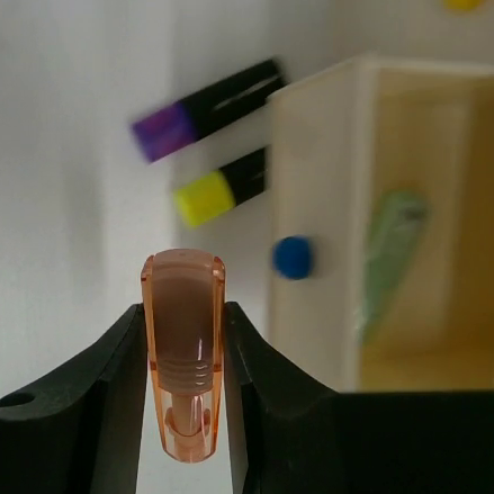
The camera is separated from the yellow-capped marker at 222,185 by 28.2 cm.
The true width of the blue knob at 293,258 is 1.7 cm.
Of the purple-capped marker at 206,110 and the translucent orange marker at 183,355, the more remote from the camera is the purple-capped marker.
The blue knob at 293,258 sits 18.8 cm from the camera.
